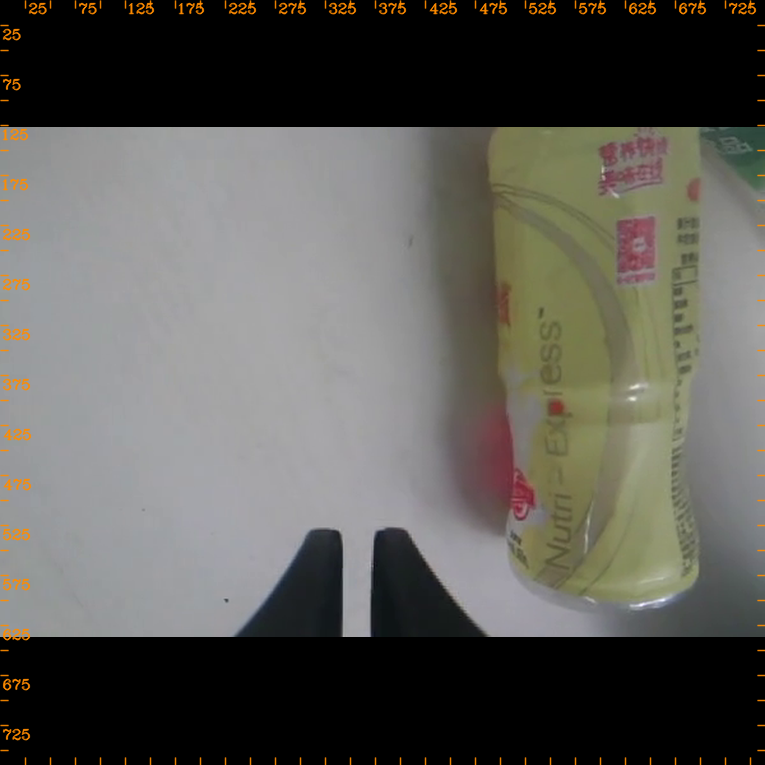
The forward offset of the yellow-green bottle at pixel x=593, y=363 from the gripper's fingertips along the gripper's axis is 8.5 cm.
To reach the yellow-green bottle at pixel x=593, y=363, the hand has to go right.
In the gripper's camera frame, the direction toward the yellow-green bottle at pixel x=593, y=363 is up.
